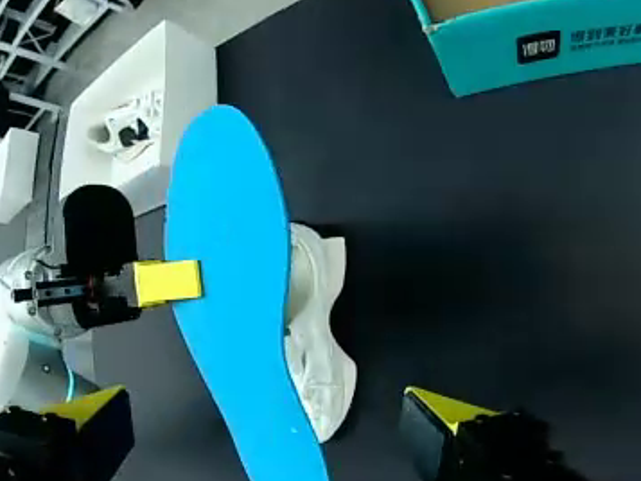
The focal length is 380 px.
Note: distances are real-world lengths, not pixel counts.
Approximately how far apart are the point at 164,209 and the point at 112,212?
1.499ft

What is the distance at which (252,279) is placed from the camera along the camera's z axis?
0.627ft

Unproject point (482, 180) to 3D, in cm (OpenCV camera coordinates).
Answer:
(20.2, -7.5, 43.5)

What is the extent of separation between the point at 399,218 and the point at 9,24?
4.553 m

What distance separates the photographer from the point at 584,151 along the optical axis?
14.66 inches

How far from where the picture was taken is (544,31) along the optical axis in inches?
12.08

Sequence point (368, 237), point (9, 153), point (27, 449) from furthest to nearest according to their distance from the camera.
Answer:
point (9, 153), point (368, 237), point (27, 449)

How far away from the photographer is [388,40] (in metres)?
0.511

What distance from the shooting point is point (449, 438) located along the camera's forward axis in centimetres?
7.8

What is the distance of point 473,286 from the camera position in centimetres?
42.8

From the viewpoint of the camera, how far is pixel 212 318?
20.3cm

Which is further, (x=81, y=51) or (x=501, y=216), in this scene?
(x=81, y=51)

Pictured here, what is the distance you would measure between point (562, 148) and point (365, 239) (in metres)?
0.291

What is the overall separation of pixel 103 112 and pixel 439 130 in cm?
71.8

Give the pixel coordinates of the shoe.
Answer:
(320,327)

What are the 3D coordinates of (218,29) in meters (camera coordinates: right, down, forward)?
(-0.547, -1.226, 1.873)

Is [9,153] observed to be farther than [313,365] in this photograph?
Yes

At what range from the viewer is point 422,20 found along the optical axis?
325 mm
